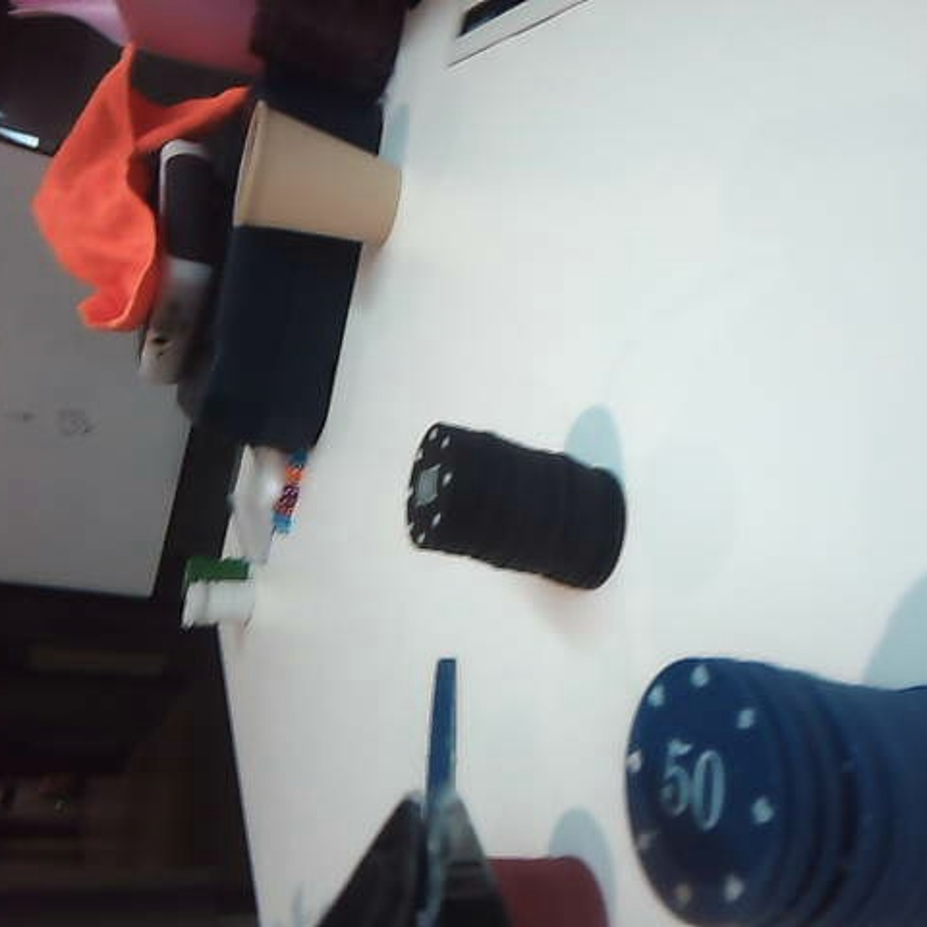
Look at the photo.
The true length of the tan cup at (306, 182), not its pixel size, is ninety-eight millimetres.
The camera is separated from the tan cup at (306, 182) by five hundred forty-one millimetres.
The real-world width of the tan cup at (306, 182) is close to sixty millimetres.
